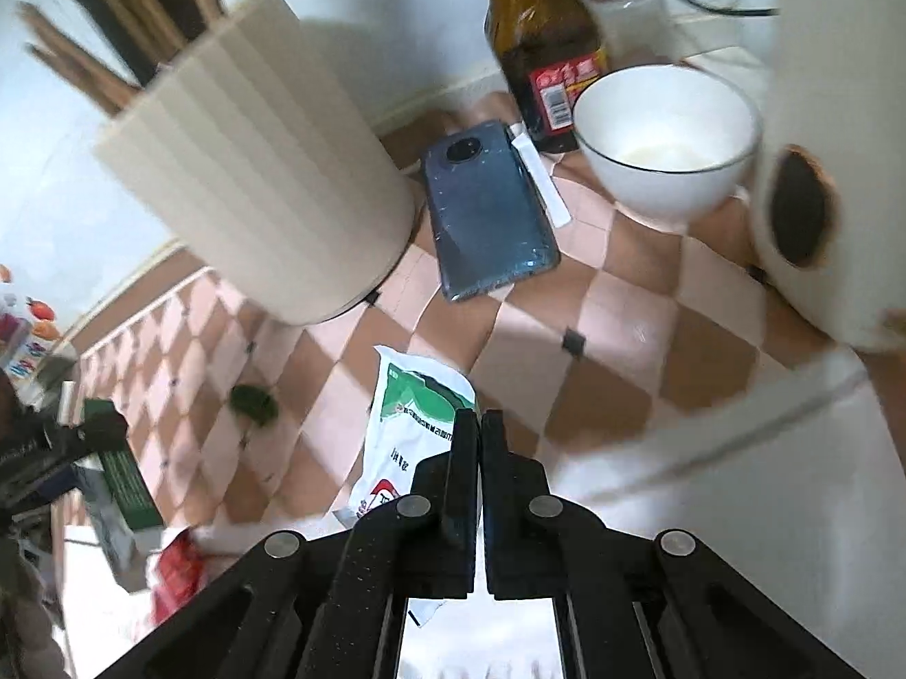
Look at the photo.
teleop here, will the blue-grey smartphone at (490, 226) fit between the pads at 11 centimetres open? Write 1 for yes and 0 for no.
1
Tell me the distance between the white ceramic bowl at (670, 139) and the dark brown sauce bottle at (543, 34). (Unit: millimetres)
Best guess: 114 millimetres.
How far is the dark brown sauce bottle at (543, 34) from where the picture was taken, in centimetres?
Somewhere near 23.1 centimetres.
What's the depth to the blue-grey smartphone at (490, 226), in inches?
Its depth is about 11.2 inches.
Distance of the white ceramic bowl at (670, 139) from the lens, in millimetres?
The white ceramic bowl at (670, 139) sits about 259 millimetres away.
